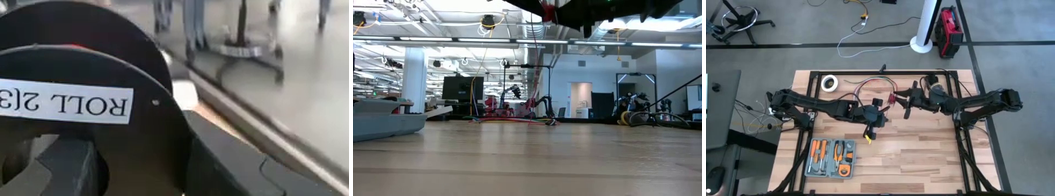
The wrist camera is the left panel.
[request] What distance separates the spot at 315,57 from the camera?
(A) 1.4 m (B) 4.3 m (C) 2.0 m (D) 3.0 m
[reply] D
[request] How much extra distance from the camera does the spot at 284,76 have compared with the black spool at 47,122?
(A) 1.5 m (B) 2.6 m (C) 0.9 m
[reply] B
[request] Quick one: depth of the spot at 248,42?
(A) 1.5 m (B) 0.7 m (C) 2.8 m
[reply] C
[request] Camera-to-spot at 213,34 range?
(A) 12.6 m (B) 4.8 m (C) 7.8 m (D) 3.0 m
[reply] D
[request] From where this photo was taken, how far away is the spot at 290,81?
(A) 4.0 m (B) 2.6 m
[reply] B
